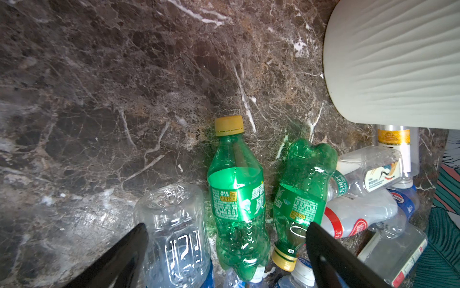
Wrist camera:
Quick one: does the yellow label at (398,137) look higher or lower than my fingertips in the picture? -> higher
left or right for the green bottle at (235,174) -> right
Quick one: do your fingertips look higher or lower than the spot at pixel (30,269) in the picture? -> higher
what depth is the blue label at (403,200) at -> approx. 32.5 centimetres
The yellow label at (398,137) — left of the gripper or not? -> no
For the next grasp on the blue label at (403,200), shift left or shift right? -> right
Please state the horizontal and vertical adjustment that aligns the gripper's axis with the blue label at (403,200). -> 36.1 centimetres to the right; 16.2 centimetres down
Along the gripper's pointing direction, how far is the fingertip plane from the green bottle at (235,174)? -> approx. 6.3 centimetres
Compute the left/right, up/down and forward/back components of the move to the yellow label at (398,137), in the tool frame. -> 33.8 centimetres to the right; 5.0 centimetres down; 21.4 centimetres forward
